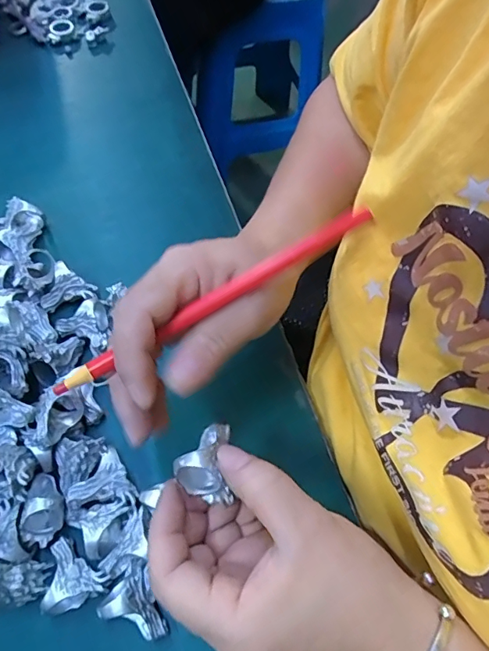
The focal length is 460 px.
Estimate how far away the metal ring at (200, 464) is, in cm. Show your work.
Edges: (211, 425), (211, 505)
Real size parallel to the image plane ≈ 3.8 cm
Size in the image = 505 − 425 = 80 px
Depth = focal length × real size / size in the image = 460 × 3.8 / 80 = 21.9 cm
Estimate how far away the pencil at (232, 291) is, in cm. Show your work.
Edges: (55, 393), (371, 212)
Real size parallel to the image plane ≈ 17.2 cm
Size in the image = √((371 − 55)² + (393 − 212)²) = 364 px
Depth = focal length × real size / size in the image = 460 × 17.2 / 364 = 21.7 cm
